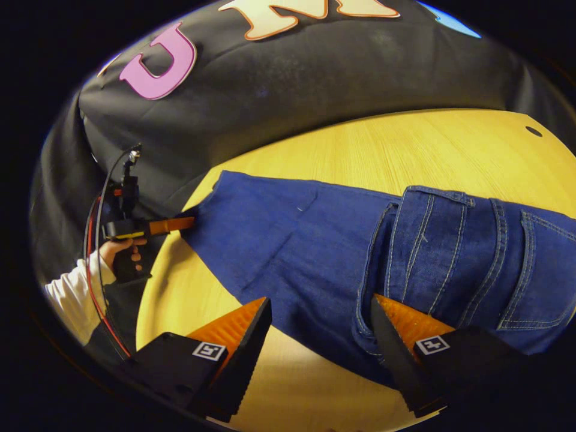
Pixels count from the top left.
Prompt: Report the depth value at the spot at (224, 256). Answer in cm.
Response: ~27.2 cm

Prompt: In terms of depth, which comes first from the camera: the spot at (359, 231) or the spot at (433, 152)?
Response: The spot at (359, 231)

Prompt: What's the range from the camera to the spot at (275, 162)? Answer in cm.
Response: ~41.8 cm

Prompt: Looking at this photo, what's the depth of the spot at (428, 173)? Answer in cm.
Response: ~21.3 cm

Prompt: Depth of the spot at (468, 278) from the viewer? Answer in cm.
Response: ~9.5 cm

